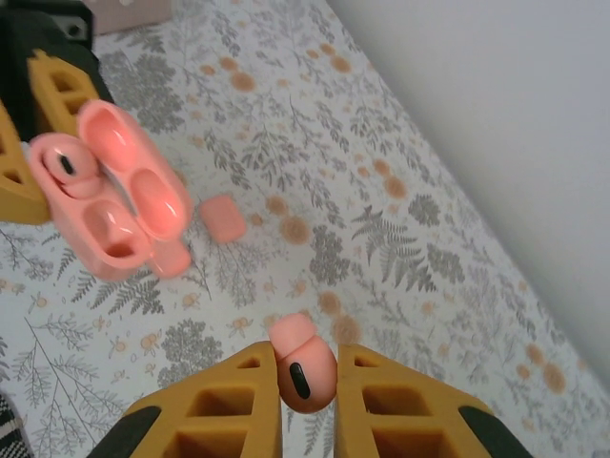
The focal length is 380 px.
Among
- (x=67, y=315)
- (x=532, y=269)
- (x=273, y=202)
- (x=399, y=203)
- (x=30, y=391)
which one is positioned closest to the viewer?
(x=30, y=391)

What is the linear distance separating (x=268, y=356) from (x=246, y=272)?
1.242 feet

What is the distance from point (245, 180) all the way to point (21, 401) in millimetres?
331

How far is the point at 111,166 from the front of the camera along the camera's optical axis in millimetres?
144

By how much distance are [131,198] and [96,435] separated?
30.8cm

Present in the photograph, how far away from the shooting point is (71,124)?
0.509 ft

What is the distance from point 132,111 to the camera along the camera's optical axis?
0.502 metres

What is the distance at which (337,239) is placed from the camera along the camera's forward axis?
0.520 meters

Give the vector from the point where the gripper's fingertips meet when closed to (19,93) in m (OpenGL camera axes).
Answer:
(-0.130, 0.095, -0.074)

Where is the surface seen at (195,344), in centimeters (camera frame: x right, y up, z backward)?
(-11.8, -12.5, -40.2)

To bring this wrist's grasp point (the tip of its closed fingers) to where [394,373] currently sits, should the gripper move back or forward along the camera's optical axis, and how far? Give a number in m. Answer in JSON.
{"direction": "back", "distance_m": 0.018}

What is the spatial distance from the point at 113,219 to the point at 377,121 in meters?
0.578

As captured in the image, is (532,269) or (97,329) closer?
(97,329)

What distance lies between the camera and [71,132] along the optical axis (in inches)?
6.06

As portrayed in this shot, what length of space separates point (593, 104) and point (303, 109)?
15.74 inches

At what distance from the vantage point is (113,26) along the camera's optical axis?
0.538 meters

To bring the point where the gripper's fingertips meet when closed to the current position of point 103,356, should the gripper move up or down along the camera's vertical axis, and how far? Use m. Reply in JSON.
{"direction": "down", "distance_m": 0.093}

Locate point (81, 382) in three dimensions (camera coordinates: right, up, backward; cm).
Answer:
(-21.4, -14.6, -35.4)

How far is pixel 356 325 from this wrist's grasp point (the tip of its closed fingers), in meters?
0.395

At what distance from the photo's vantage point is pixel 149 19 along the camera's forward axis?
1.863ft

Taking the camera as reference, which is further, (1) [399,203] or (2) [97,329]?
(1) [399,203]

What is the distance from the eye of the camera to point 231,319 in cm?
42.6

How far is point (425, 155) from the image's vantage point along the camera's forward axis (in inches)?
25.83

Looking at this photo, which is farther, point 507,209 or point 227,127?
point 507,209

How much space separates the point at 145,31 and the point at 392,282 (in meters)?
0.526

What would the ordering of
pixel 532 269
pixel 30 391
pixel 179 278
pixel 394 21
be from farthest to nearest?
pixel 394 21
pixel 532 269
pixel 179 278
pixel 30 391

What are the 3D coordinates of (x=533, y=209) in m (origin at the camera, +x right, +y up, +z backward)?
(0.365, 0.030, -0.598)
